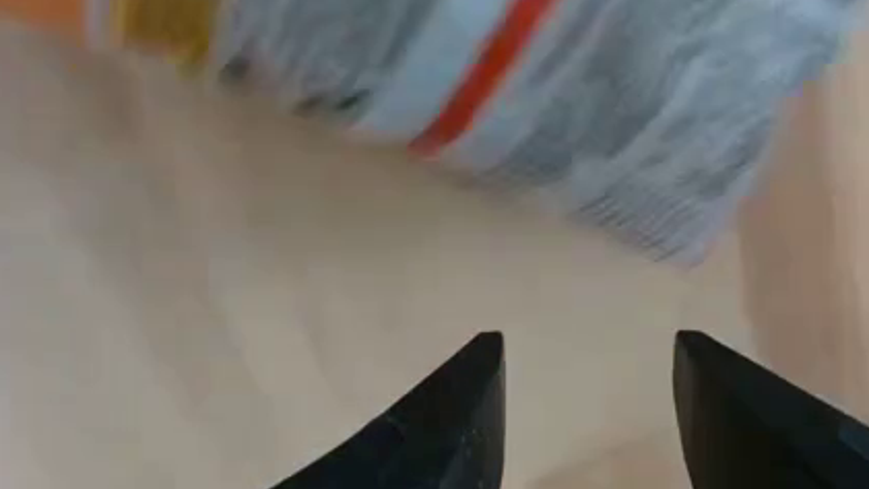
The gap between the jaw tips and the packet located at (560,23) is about 5 cm.
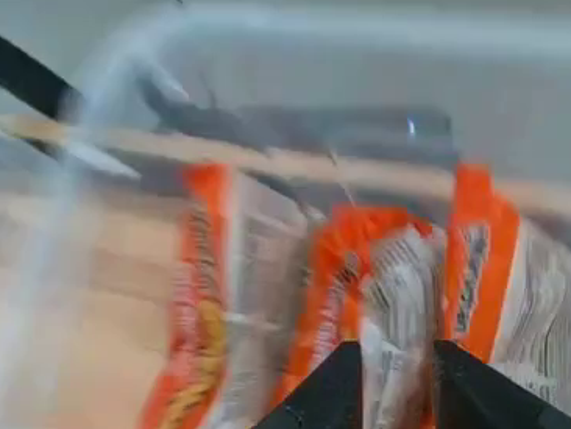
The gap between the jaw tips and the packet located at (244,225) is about 9 cm.
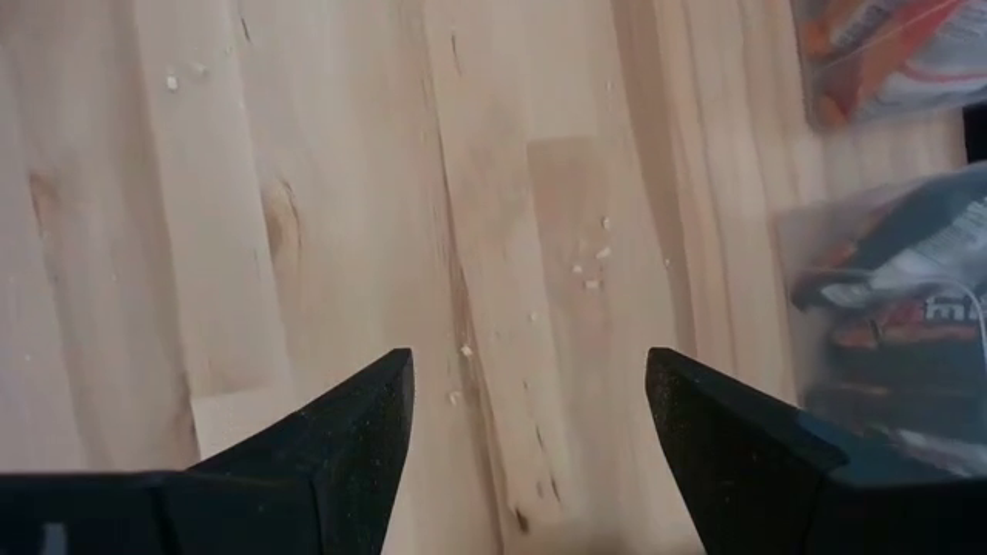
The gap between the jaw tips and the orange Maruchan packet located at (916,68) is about 30 cm.
